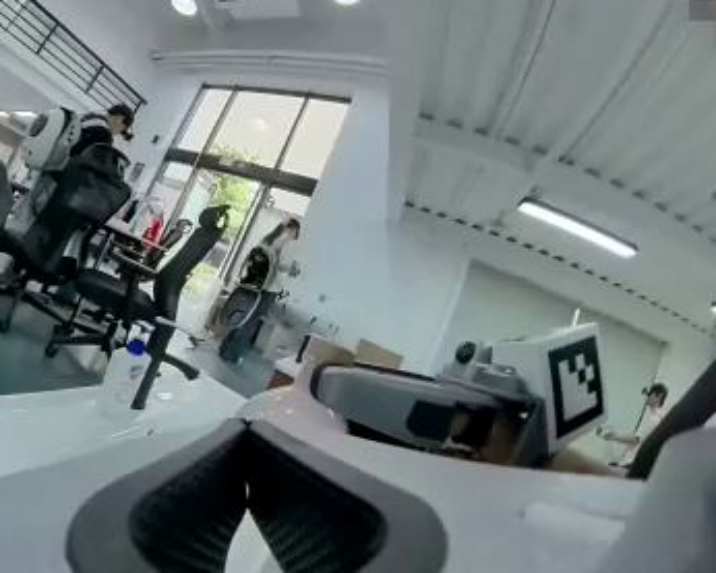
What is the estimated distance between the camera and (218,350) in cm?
321.8

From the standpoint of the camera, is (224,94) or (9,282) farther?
(224,94)

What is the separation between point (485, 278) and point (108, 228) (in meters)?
4.395

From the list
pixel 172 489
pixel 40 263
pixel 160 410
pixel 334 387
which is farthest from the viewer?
pixel 40 263

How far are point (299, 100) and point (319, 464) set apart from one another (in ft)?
20.975

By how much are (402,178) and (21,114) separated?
6.603 meters

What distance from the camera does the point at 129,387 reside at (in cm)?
42.0

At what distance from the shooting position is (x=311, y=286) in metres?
4.390

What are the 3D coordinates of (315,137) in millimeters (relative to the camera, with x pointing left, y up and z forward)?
(625, 2593, 5150)

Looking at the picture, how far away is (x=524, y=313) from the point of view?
14.253 feet

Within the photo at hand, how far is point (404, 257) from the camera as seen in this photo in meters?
4.461

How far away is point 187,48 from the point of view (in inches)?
184.61

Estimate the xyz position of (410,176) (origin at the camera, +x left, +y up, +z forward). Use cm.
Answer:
(-65.6, 126.7, 371.2)

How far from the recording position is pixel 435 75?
2086 mm

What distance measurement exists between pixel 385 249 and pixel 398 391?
4.362 m

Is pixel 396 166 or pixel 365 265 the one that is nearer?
pixel 396 166

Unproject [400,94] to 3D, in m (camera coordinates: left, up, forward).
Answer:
(-0.371, 1.344, 2.097)

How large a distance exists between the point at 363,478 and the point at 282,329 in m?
4.119

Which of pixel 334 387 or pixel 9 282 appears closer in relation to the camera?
pixel 334 387

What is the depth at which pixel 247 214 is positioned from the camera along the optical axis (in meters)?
5.074

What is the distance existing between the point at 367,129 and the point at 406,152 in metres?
2.323

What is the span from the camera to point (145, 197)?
4722 millimetres

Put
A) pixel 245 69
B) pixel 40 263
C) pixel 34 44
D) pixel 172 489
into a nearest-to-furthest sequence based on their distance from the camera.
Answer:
1. pixel 172 489
2. pixel 40 263
3. pixel 34 44
4. pixel 245 69
